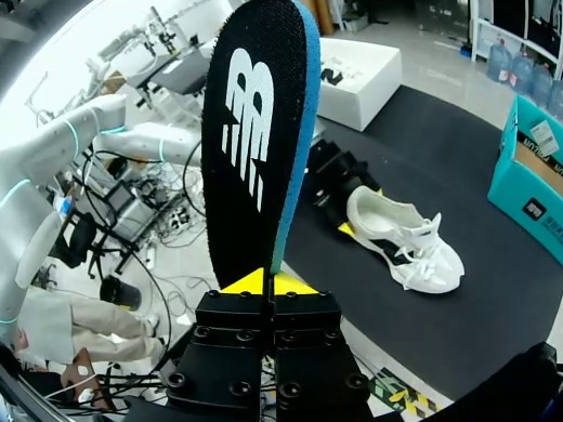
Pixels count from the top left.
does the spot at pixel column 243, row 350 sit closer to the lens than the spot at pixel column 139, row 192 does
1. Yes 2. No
1. Yes
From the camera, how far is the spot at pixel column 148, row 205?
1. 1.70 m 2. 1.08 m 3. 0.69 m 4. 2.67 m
1. 1.70 m
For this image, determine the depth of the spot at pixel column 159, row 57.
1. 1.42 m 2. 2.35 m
2. 2.35 m
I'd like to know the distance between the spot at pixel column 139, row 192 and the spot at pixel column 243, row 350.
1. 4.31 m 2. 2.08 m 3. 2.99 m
2. 2.08 m
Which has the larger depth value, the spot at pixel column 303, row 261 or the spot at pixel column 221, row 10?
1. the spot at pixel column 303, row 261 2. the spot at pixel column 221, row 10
2. the spot at pixel column 221, row 10
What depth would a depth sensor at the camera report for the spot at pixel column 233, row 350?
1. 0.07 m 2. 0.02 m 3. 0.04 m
1. 0.07 m
